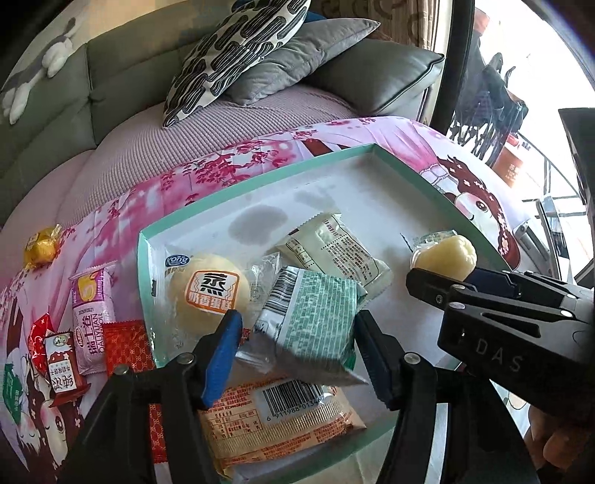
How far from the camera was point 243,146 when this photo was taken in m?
0.301

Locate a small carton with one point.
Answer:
(63,376)

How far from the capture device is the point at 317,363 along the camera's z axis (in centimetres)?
9.5

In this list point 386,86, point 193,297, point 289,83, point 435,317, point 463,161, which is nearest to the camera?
point 193,297

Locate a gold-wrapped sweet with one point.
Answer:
(41, 250)

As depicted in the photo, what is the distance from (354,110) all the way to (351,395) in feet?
1.661

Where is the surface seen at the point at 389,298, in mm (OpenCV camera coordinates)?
(75, 34, 172)

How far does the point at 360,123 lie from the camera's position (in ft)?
1.137

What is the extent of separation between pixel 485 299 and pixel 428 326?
9.4cm

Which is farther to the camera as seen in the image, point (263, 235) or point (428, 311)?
point (263, 235)

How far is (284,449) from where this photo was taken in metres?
0.091

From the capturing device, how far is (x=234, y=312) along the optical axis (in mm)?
107

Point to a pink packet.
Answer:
(91, 316)

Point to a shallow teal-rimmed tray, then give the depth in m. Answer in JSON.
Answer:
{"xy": [259, 179], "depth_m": 0.217}

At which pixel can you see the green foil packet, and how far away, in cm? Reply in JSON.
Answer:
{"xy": [313, 316], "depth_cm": 10.6}

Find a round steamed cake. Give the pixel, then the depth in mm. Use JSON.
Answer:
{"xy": [208, 291], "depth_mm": 125}

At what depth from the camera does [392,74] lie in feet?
1.146

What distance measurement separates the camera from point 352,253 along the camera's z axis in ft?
0.570

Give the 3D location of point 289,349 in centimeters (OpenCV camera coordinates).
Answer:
(-0.3, 4.1, 9.6)

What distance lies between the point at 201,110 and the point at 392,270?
471mm

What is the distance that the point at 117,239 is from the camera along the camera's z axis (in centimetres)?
21.5

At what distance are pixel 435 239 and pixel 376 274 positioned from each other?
6.6 centimetres

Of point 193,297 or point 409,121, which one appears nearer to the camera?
point 193,297
